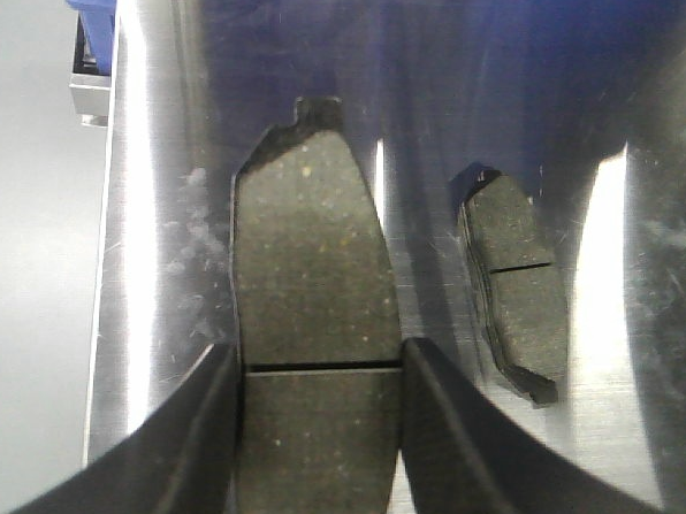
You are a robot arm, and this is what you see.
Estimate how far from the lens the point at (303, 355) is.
115 millimeters
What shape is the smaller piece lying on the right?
Roughly a flat rectangle
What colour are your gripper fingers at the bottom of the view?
Black
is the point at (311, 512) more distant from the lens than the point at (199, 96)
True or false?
false
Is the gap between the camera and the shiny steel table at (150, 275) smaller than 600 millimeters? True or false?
true
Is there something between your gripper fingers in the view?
Yes, a flat piece is between my gripper fingers.
